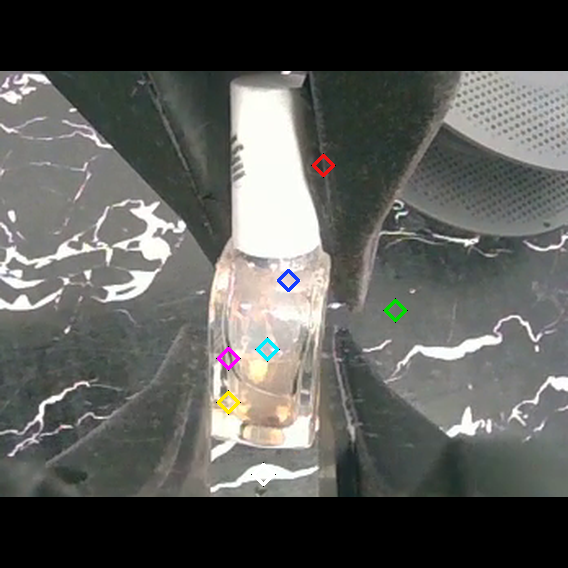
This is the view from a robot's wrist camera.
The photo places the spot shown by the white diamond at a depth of 308 mm.
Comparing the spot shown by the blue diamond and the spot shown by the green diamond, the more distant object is the spot shown by the green diamond.
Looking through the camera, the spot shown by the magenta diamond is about 128 mm away.
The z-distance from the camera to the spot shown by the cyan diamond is 127 mm.
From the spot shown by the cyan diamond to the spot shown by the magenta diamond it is 7 mm.
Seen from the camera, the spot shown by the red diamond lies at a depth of 116 mm.
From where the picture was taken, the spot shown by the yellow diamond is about 130 mm away.
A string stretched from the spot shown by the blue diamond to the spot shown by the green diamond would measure 242 mm.
